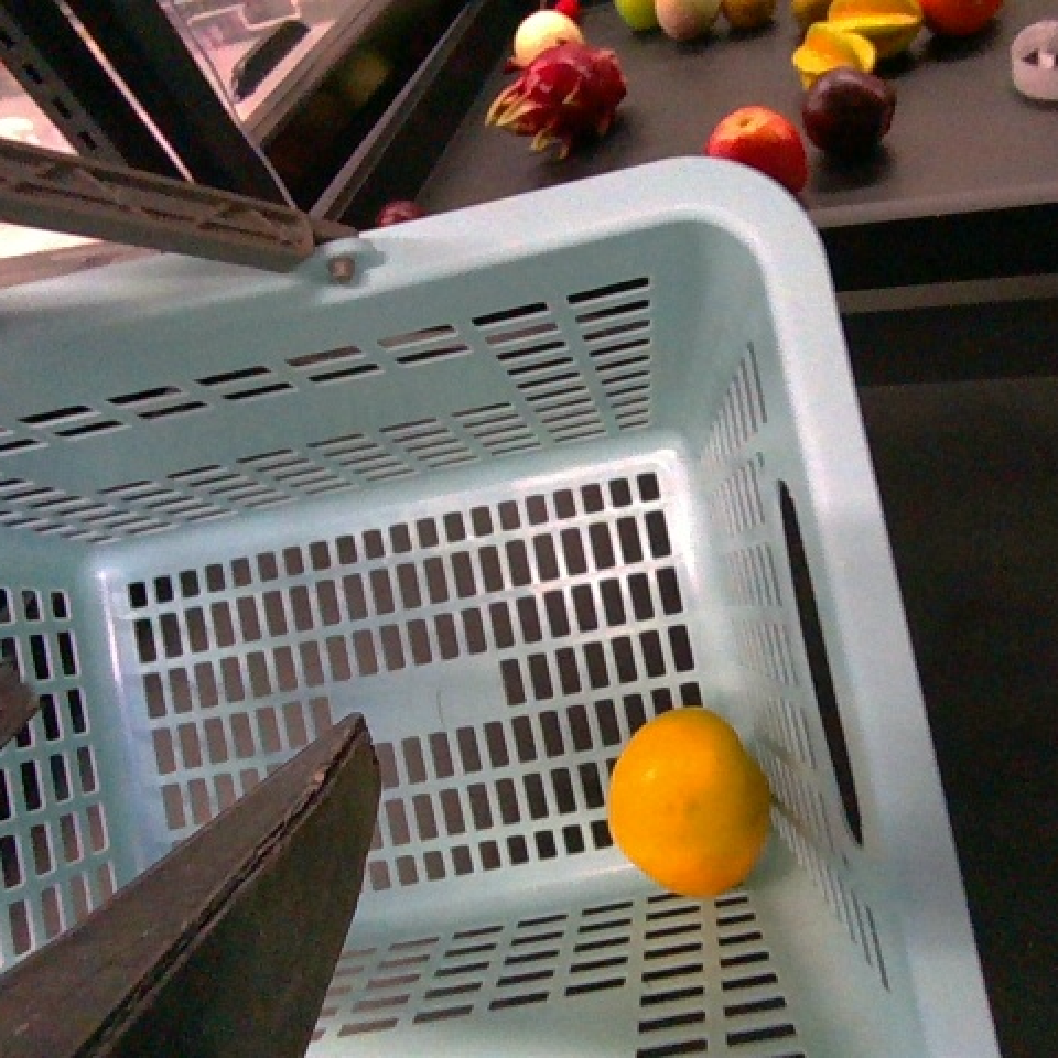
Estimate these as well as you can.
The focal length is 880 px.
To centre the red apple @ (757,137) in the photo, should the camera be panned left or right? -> Right
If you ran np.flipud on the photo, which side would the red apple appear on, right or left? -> Right
